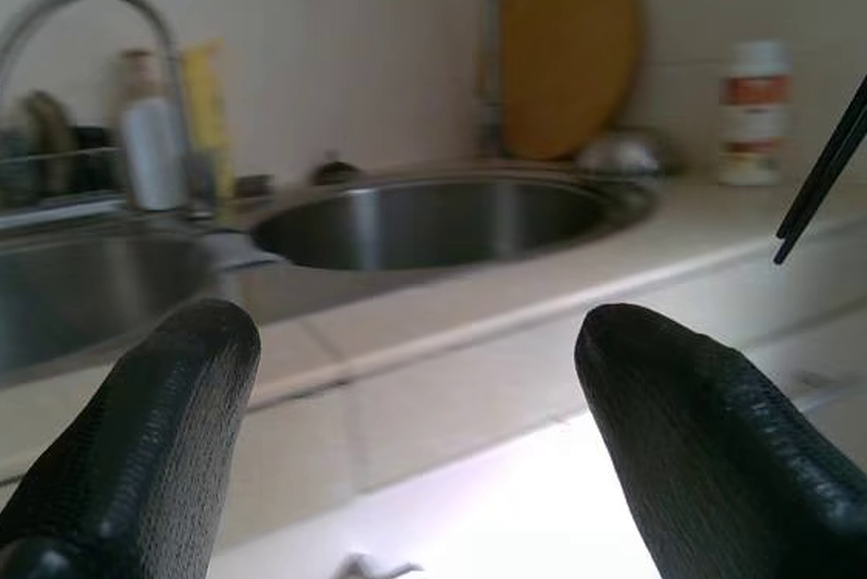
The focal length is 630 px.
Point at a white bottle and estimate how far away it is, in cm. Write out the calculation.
Location: (752, 113)
Opposite edges: (753, 184), (756, 41)
Size in the image = √((756 - 753)² + (184 - 41)²) = 143 px
True size ≈ 13.4 cm
Distance = focal length × true size / size in the image = 630 × 13.4 / 143 = 59.0 cm
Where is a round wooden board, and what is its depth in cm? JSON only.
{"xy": [566, 44], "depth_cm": 79.6}
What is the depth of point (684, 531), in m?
0.07
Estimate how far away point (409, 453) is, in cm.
35.6
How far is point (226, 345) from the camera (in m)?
0.08
